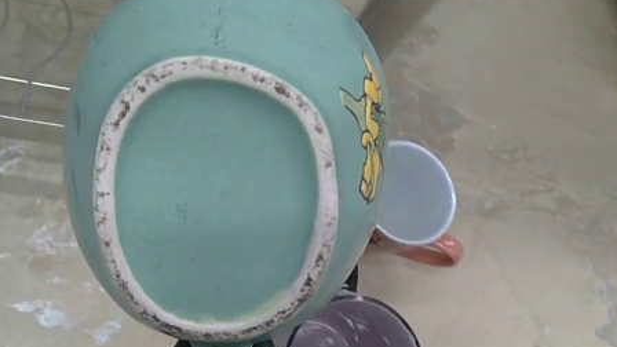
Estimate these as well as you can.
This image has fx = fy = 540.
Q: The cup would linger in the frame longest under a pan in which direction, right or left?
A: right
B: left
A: A
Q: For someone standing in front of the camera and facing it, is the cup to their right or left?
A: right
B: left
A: B
